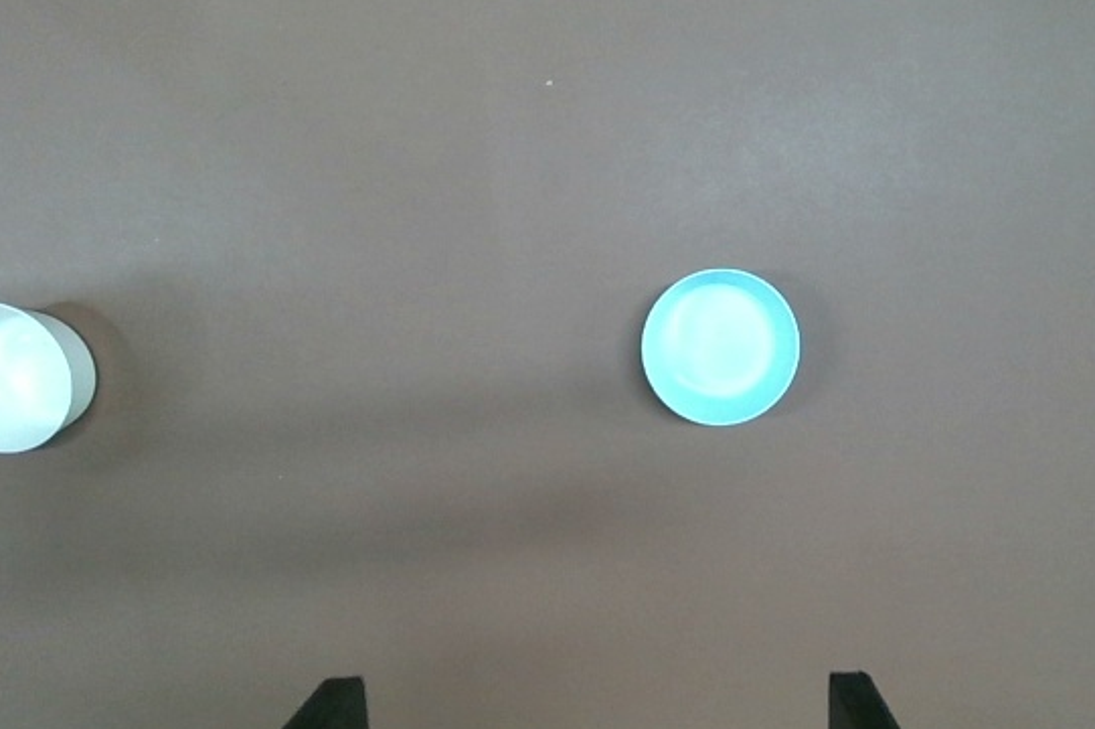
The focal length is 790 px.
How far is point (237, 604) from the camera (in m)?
0.692
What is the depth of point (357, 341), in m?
0.644
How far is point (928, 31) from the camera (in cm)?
58.6
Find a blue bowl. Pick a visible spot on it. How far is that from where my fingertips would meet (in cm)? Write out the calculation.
Where the fingertips would meet: at (599, 687), depth ≈ 16.4 cm
Blue bowl: at (719, 339), depth ≈ 62.7 cm
Ahead = object depth - fingertip depth = 62.7 - 16.4 = 46.3 cm
Right of the fingertips ≈ 6.6 cm
Down from the fingertips ≈ -11.0 cm
Total distance = √(ahead² + right² + down²) = √(46.3² + 6.6² + (-11.0)²) = 48.0 cm
